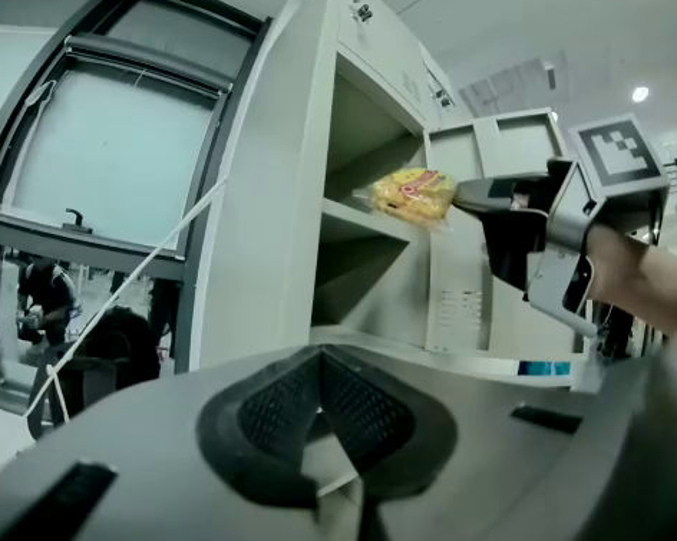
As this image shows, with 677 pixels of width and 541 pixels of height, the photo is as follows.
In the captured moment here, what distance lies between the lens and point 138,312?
602 mm

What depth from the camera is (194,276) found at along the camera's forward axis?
0.669m

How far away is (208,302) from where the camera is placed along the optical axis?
1.436ft

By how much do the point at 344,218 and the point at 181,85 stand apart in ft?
3.402

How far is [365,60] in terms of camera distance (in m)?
0.257

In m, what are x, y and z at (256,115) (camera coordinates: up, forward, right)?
(0.341, 0.382, -0.178)

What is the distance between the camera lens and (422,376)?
8.1cm

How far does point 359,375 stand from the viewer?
0.086 metres

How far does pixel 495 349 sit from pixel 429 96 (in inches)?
22.15

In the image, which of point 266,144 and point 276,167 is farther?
point 266,144

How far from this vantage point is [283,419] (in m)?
0.083

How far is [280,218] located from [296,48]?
1.191 ft

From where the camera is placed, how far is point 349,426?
0.091 metres

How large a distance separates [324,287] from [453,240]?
353mm

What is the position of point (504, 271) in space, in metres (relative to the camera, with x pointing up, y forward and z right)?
(-0.005, 0.189, 0.162)

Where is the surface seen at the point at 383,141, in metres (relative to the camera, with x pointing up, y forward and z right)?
(0.308, 0.463, 0.115)

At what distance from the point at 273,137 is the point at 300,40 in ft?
0.748

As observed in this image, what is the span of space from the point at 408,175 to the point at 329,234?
0.243m

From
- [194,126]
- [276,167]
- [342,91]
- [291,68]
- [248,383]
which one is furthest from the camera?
[194,126]

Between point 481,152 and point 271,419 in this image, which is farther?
point 481,152

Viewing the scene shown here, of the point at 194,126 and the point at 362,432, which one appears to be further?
the point at 194,126

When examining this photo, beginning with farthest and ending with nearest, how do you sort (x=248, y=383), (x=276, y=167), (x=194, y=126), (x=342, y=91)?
(x=194, y=126), (x=342, y=91), (x=276, y=167), (x=248, y=383)

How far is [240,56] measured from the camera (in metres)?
0.838
